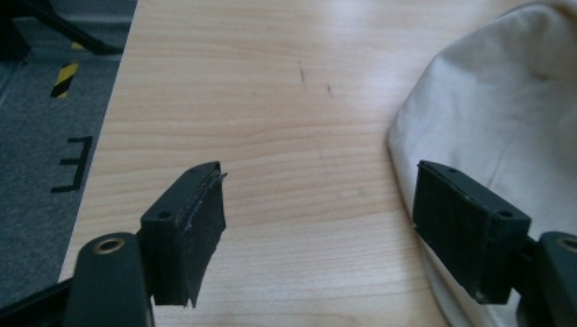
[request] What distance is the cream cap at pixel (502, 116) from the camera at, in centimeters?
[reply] 18.8 cm
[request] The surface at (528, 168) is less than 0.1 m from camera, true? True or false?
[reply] false
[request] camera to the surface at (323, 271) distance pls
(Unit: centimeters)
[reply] 15.9 cm
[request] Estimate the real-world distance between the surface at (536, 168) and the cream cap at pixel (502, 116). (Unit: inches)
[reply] 1.7 in
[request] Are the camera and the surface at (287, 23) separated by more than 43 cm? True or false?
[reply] false
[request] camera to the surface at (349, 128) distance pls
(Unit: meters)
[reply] 0.226 m
